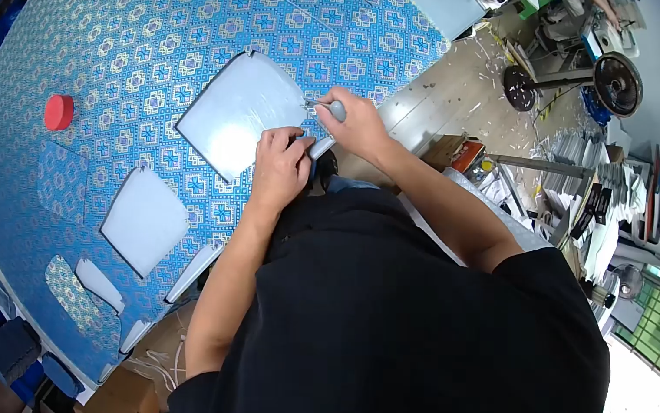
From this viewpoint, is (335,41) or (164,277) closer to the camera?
(335,41)

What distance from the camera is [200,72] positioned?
407 mm

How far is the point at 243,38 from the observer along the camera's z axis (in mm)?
404

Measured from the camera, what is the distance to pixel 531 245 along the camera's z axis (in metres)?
0.732

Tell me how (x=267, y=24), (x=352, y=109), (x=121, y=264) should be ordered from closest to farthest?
(x=352, y=109)
(x=267, y=24)
(x=121, y=264)

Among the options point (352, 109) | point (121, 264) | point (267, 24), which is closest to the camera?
point (352, 109)

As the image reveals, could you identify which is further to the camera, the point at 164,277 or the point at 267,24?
the point at 164,277

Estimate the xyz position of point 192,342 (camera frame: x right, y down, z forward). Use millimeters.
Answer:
(-180, 182, 287)

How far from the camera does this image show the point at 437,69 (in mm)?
1349

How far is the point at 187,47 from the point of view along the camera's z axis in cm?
38.9

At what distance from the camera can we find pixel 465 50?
4.353 ft

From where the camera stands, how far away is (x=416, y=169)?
1.271 ft

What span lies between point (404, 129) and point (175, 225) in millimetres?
1309

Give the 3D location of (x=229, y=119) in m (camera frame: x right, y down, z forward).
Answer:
(-0.180, -0.158, 0.442)

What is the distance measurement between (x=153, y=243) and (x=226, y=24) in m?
0.461

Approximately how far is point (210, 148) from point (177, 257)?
231 mm

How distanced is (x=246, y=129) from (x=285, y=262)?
0.262m

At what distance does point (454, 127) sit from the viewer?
1434 mm

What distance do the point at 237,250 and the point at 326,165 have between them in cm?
96.7

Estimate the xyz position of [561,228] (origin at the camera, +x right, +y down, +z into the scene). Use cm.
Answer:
(88.5, 8.0, 72.3)

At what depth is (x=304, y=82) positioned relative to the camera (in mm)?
443

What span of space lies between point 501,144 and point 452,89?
20.01 inches

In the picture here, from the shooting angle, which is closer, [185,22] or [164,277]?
[185,22]
